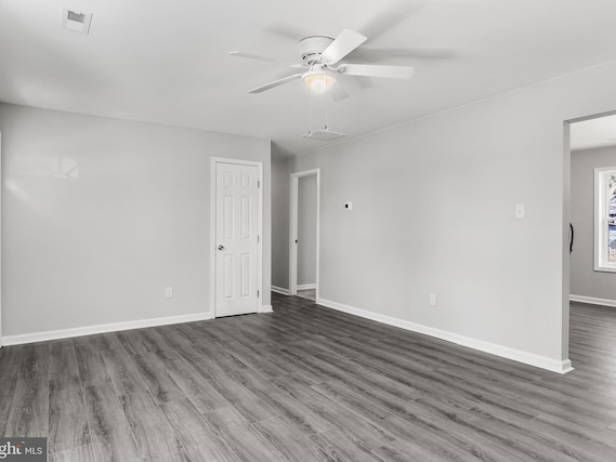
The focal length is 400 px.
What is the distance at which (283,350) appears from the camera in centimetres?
392

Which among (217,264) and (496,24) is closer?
(496,24)

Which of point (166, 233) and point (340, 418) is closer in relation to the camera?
point (340, 418)

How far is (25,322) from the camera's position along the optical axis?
4.22 m

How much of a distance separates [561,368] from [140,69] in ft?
13.8

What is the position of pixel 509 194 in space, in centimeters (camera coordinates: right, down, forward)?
(186, -34, 364)

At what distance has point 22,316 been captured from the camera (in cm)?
420

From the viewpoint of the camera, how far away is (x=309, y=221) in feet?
24.6

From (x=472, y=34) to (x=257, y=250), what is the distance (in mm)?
3888

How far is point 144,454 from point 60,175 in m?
3.40

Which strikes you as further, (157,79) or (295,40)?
(157,79)

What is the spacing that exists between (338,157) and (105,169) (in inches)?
120

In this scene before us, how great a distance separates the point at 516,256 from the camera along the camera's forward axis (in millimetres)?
3580

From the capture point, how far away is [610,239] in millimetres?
6185

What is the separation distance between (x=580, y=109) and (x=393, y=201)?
2185mm

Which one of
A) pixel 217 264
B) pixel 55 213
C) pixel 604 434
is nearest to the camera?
pixel 604 434

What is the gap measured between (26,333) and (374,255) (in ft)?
13.0

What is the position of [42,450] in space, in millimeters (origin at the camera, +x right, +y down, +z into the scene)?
(-1397, 1159, 2139)

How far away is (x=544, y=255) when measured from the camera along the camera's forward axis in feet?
11.1

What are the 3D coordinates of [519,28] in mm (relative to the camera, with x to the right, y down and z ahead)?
(1331, -1275, 2478)

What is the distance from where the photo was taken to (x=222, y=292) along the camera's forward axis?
5.36 m

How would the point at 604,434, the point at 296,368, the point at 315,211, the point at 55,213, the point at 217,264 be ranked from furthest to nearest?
the point at 315,211
the point at 217,264
the point at 55,213
the point at 296,368
the point at 604,434

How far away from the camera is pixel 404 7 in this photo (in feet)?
7.31
